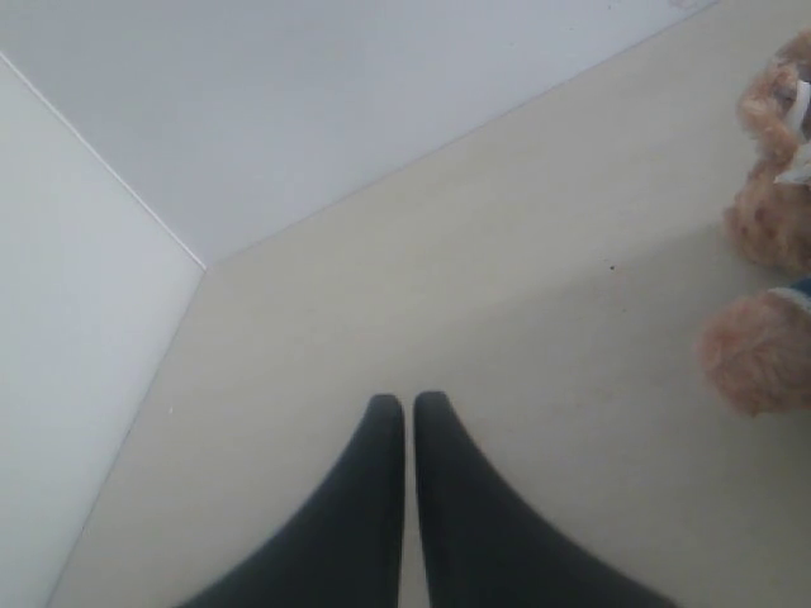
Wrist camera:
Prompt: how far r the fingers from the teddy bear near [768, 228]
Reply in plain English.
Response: Measured at the fingertips, my distance to the teddy bear near [768, 228] is 9.8 inches.

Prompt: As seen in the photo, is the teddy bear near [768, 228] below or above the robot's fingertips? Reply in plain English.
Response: In the photo, the teddy bear near [768, 228] is above the robot's fingertips.

